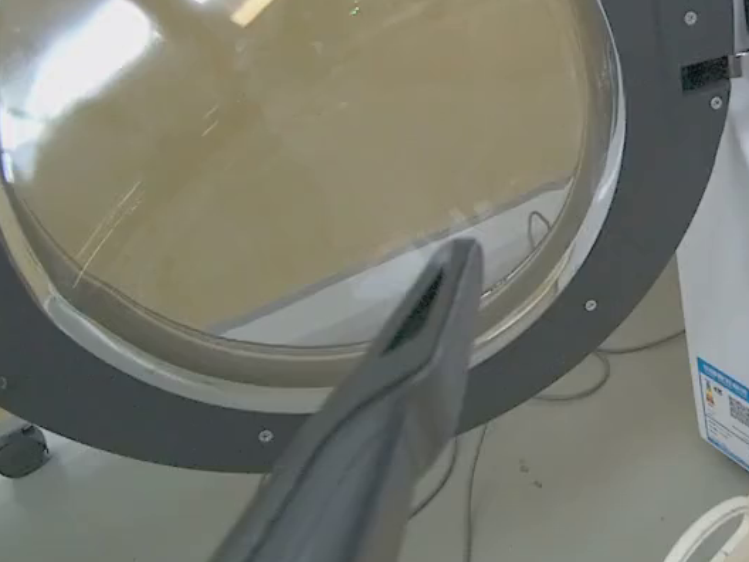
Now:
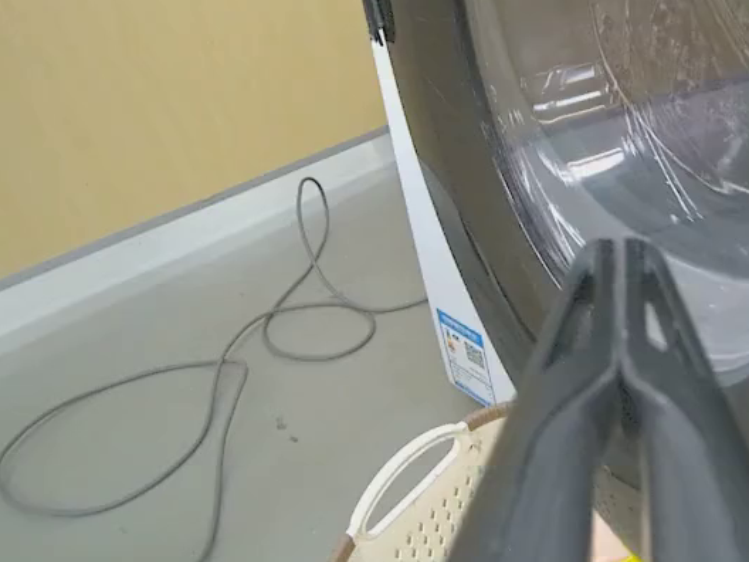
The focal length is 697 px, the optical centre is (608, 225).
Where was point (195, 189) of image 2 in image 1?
hidden
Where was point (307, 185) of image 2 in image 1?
[534, 219]
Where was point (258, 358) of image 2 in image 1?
hidden
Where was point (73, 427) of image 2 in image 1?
hidden
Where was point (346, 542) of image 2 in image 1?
out of view
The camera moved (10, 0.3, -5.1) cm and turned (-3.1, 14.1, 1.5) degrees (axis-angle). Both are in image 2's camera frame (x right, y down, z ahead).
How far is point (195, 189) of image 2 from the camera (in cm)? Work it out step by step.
In image 1: hidden, so can't triangulate
Depth by eye ≈ 103.5 cm
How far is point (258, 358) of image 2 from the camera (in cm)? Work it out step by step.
In image 1: hidden, so can't triangulate
Depth by eye ≈ 87.0 cm
